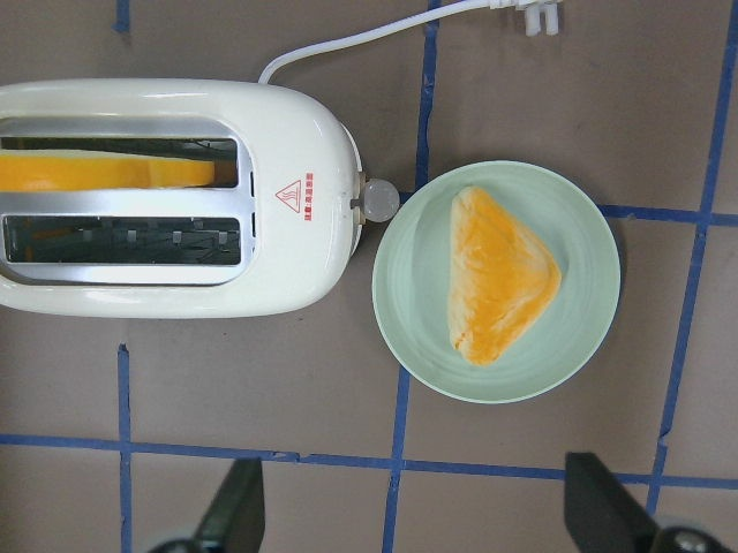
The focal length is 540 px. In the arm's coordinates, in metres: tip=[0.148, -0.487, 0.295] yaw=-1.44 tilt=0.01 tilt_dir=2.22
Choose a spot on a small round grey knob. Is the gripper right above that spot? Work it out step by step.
Small round grey knob: at (379, 202)
Going straight down, the gripper lands at: (388, 308)
Offset right in the image ≈ -0.006 m
Offset up in the image ≈ 0.084 m
Image right, in the arm's axes = (cos(yaw), sin(yaw)) = (cos(-1.44), sin(-1.44)) = (0.130, -0.991)
Image up, in the arm's axes = (-sin(yaw), cos(yaw)) = (0.991, 0.130)
Move = offset right × image right + offset up × image up = -0.006 × (0.130, -0.991) + 0.084 × (0.991, 0.130) = (0.082, 0.017) m
New position = tip + move = (0.148, -0.487) + (0.082, 0.017) = (0.230, -0.470) m
Distance to move = √(0.082² + 0.017²) = 0.084 m
Lined up (within 0.02 m)? 0.084 ≥ 0.02, so no
